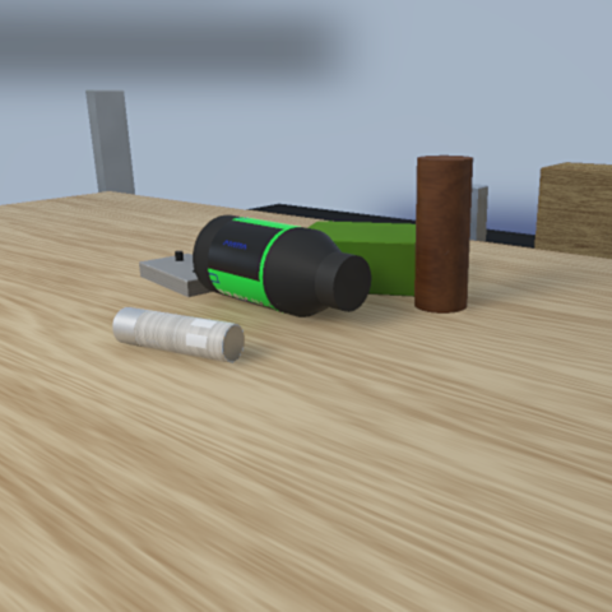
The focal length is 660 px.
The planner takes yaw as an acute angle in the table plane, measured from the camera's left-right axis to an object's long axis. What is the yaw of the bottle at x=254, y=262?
roughly 46°
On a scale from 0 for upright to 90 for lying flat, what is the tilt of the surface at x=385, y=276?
roughly 0°
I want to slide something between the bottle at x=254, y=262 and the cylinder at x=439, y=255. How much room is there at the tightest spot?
roughly 34 mm
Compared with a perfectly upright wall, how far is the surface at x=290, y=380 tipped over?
roughly 90°
